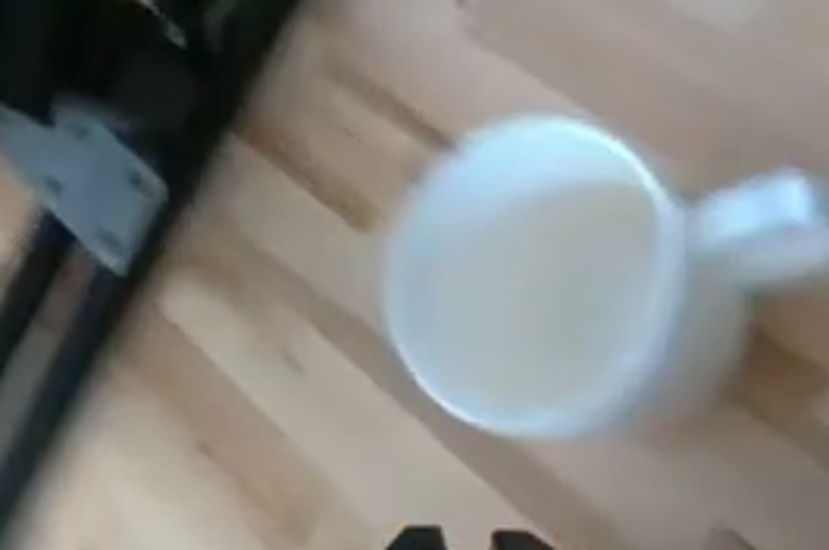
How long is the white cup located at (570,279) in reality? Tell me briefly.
It's 4.3 inches long.

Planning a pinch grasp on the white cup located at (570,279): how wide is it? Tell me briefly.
I'd put it at 2.9 inches.

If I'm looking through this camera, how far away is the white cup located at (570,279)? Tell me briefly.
About 10.7 inches from the camera.

